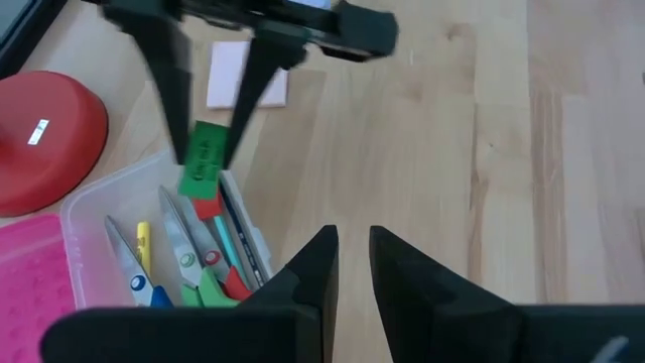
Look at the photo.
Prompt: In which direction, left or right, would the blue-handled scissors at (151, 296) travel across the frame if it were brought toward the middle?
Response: Right

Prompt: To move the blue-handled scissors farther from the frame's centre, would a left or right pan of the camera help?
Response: Right

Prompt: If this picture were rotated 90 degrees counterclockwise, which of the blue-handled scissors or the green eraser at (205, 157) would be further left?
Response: The green eraser

